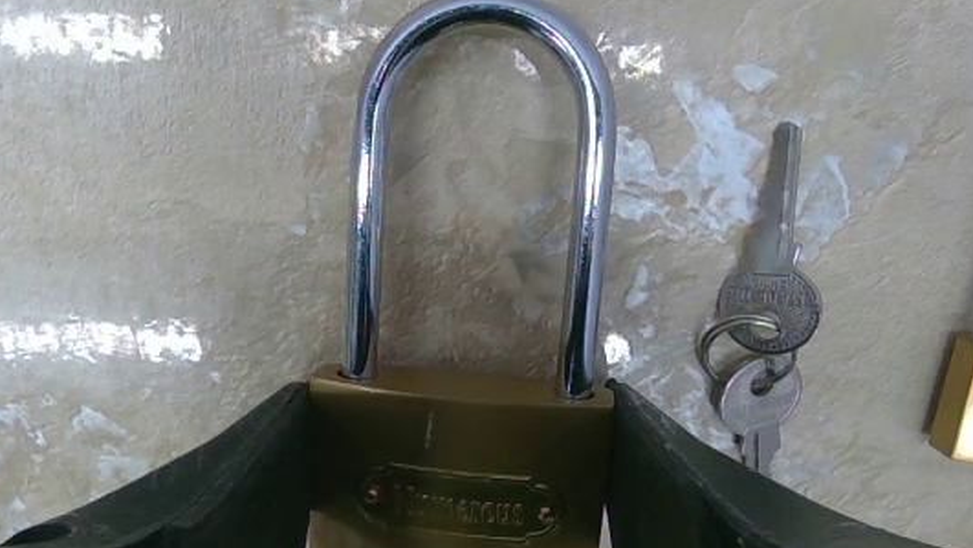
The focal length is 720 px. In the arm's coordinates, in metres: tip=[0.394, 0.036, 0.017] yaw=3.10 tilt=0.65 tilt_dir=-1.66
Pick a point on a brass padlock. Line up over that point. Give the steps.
Brass padlock: at (462, 481)
Where the gripper would land: (460, 400)
Gap right in the image ≈ -0.001 m
Gap up in the image ≈ -0.008 m
Image right, in the arm's axes = (cos(yaw), sin(yaw)) = (cos(3.10), sin(3.10)) = (-0.999, 0.042)
Image up, in the arm's axes = (-sin(yaw), cos(yaw)) = (-0.042, -0.999)
Move = gap right × image right + gap up × image up = -0.001 × (-0.999, 0.042) + (-0.008) × (-0.042, -0.999) = (0.001, 0.008) m
New position = tip + move = (0.394, 0.036) + (0.001, 0.008) = (0.395, 0.044) m
Distance to move = √(0.001² + 0.008²) = 0.008 m
Lined up before the move (within 0.02 m)? 0.008 < 0.02, so yes
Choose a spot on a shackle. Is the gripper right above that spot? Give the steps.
Shackle: at (462, 8)
Where the gripper would land: (460, 400)
Gap right in the image ≈ 0.000 m
Gap up in the image ≈ 0.074 m
Image right, in the arm's axes = (cos(yaw), sin(yaw)) = (cos(3.10), sin(3.10)) = (-0.999, 0.042)
Image up, in the arm's axes = (-sin(yaw), cos(yaw)) = (-0.042, -0.999)
Move = gap right × image right + gap up × image up = 0.000 × (-0.999, 0.042) + 0.074 × (-0.042, -0.999) = (-0.003, -0.074) m
New position = tip + move = (0.394, 0.036) + (-0.003, -0.074) = (0.391, -0.038) m
Distance to move = √((-0.003)² + (-0.074)²) = 0.074 m
Lined up (within 0.02 m)? 0.074 ≥ 0.02, so no
